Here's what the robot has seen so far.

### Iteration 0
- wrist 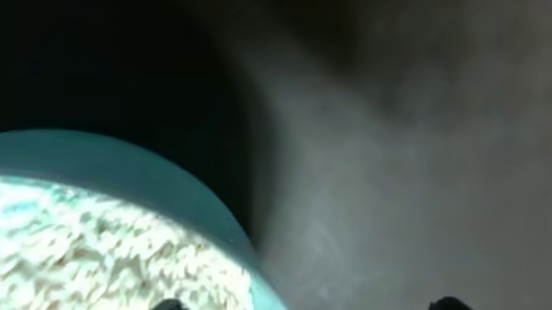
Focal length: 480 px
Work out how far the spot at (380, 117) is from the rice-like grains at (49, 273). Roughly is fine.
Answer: 98 mm
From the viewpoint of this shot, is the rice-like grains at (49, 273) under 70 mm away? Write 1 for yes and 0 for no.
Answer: 0
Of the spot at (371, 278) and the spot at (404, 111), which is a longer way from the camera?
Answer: the spot at (371, 278)
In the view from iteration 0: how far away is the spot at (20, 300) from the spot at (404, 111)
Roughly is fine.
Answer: 116 mm

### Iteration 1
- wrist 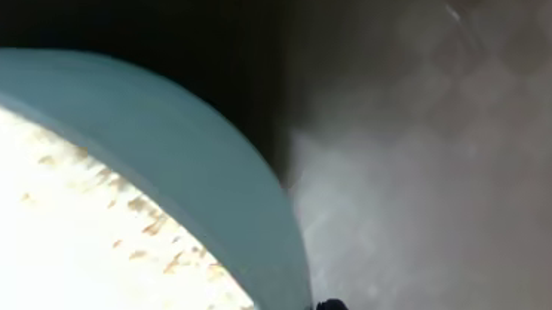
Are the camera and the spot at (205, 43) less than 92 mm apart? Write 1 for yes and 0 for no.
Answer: 0
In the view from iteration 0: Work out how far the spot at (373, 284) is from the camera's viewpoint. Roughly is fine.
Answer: 153 mm
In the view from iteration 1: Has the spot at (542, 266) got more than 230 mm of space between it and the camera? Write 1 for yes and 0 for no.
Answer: 0

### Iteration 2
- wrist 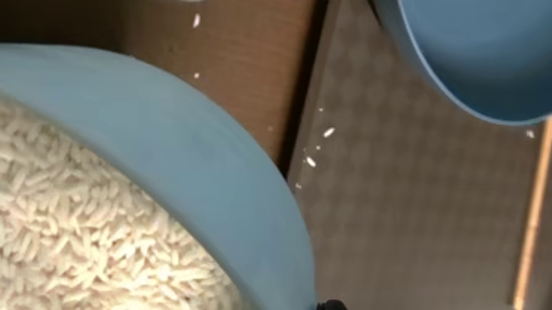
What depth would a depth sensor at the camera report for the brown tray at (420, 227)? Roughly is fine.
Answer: 314 mm

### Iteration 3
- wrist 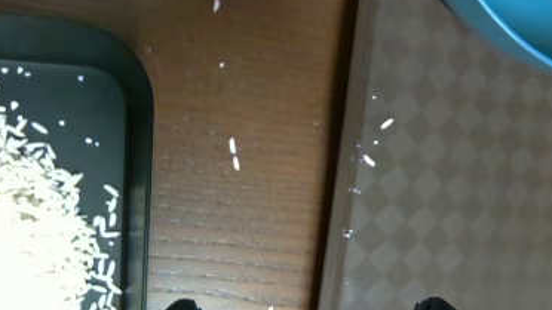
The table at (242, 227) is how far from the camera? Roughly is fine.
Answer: 211 mm
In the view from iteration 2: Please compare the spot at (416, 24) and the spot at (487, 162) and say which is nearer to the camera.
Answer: the spot at (416, 24)
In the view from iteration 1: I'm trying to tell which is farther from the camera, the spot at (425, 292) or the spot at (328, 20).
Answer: the spot at (425, 292)

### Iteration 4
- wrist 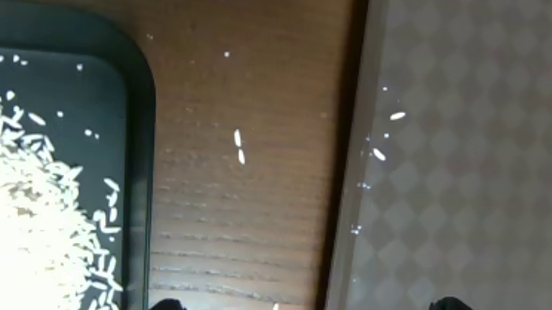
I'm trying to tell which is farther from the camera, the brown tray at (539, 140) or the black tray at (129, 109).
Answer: the brown tray

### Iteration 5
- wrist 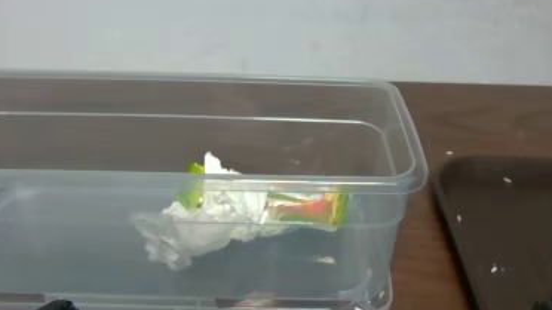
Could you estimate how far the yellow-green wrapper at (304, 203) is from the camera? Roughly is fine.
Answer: 252 mm
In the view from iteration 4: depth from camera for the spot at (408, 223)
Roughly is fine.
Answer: 218 mm
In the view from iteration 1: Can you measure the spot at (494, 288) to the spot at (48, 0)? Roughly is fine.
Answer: 153 mm
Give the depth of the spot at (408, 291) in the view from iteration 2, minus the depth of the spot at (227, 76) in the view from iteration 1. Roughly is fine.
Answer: 201 mm
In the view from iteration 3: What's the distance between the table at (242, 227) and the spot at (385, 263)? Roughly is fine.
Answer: 70 mm
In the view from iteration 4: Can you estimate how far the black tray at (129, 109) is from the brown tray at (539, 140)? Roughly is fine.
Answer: 192 mm
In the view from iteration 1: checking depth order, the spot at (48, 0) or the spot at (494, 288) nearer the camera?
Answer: the spot at (48, 0)
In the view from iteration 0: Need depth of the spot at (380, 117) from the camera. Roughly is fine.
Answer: 130 mm
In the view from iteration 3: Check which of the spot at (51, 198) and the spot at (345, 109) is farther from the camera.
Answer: the spot at (345, 109)
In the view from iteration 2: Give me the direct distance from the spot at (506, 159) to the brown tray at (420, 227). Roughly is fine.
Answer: 86 mm
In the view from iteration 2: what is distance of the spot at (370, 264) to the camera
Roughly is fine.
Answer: 302 mm
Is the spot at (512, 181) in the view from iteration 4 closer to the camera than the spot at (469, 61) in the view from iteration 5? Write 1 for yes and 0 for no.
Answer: 1
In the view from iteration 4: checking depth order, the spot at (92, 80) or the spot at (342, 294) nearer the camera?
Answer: the spot at (92, 80)
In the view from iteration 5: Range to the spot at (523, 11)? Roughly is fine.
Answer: 559 mm
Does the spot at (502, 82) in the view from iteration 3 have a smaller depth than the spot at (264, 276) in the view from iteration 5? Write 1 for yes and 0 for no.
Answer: 1
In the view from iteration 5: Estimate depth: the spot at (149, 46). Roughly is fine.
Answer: 601 mm
